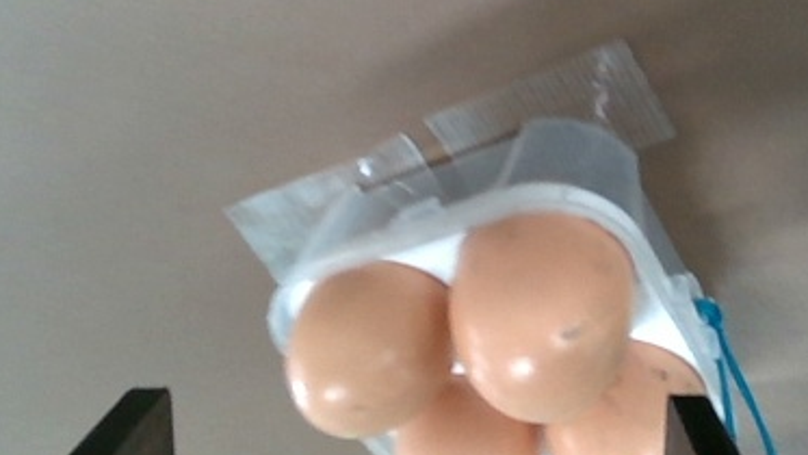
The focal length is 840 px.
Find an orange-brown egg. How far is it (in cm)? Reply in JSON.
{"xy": [369, 362], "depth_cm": 17.6}
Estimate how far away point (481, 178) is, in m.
0.21
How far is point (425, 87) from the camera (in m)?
0.21
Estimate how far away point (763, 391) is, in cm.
24.7
